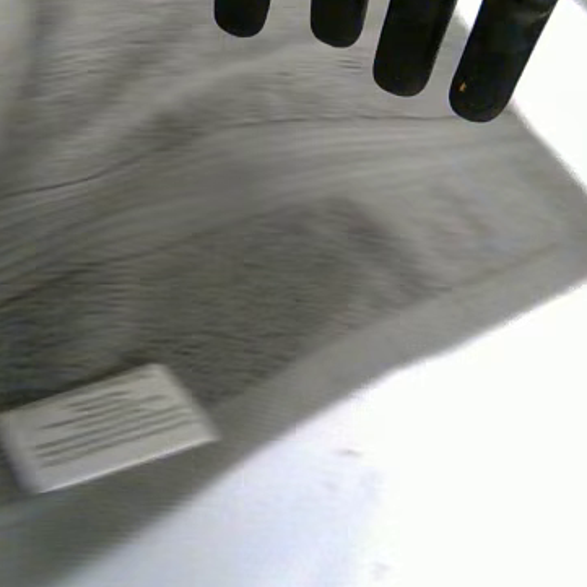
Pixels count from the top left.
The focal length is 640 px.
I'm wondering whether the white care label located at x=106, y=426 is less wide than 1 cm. No
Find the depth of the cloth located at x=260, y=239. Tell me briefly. I'd say 23.9 cm.
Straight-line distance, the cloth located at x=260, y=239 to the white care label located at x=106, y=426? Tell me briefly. approx 9.1 cm
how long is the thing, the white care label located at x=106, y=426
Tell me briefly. Around 5.3 cm, longest side.
